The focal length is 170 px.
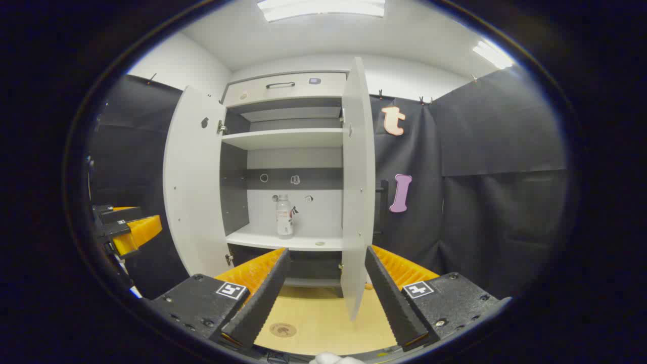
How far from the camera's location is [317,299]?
61.6 cm

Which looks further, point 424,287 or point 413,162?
point 413,162

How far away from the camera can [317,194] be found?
76.9cm

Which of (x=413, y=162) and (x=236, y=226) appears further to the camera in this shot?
(x=413, y=162)

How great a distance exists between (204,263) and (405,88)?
5.792 ft

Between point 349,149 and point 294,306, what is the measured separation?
0.805 m

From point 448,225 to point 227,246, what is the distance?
4.349 feet

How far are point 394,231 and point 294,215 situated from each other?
2.320 feet

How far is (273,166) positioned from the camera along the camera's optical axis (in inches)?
30.47

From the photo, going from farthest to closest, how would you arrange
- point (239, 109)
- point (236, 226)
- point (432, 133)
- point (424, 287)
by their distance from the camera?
point (432, 133) → point (236, 226) → point (239, 109) → point (424, 287)

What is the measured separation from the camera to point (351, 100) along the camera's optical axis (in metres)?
0.380

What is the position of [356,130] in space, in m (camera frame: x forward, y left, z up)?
(0.347, -0.074, 0.145)

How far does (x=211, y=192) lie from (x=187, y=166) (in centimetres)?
15.8

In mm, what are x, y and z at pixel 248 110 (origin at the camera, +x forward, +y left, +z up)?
(574, 329, 374)

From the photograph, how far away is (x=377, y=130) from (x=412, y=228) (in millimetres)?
830

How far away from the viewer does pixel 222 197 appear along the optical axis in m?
0.553

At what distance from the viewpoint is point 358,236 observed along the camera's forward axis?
33.2cm

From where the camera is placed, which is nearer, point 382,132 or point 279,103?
point 279,103

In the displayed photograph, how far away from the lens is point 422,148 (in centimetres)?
97.1

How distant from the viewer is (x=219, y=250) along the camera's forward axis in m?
0.476

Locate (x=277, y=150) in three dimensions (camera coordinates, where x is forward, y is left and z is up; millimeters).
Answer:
(772, 236, 204)

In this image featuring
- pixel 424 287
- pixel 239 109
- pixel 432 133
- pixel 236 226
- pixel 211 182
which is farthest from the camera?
pixel 432 133

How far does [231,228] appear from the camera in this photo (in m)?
0.604
